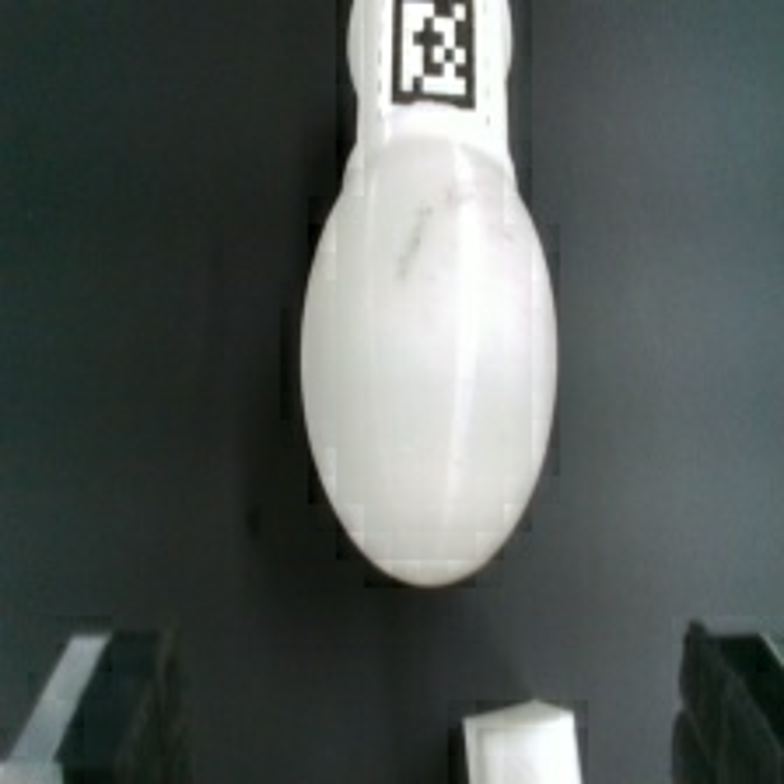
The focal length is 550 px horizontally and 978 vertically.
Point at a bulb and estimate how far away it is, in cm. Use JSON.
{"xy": [428, 327], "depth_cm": 10.7}
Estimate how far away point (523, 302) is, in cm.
11.2
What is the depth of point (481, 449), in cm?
11.2
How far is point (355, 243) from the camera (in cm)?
11.4
